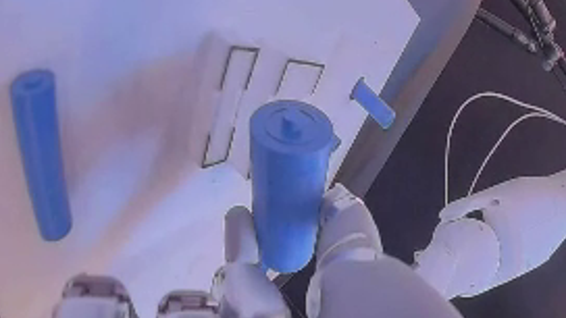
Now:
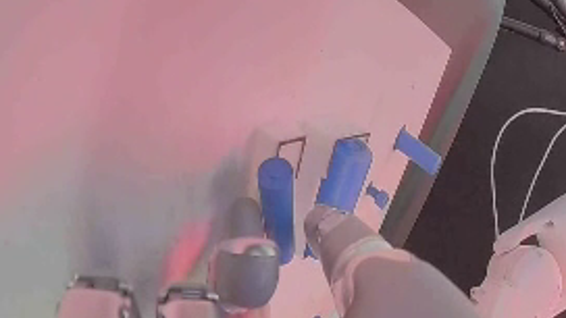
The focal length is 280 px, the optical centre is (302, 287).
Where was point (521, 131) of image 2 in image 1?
[480, 112]
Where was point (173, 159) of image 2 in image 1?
[133, 43]
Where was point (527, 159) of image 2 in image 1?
[484, 144]
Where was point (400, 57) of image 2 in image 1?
[365, 7]
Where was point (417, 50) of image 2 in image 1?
[383, 6]
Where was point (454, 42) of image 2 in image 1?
[425, 14]
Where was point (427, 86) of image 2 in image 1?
[391, 45]
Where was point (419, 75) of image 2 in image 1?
[383, 32]
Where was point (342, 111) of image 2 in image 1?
[300, 41]
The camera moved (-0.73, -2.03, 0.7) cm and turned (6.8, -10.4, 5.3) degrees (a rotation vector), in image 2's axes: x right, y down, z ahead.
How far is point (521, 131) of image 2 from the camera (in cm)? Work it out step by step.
In image 1: (480, 112)
Lens distortion: too large to triangulate
Estimated depth ~ 50.6 cm
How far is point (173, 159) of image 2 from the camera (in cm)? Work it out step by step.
In image 1: (133, 43)
Lens distortion: too large to triangulate
Estimated depth ~ 8.9 cm
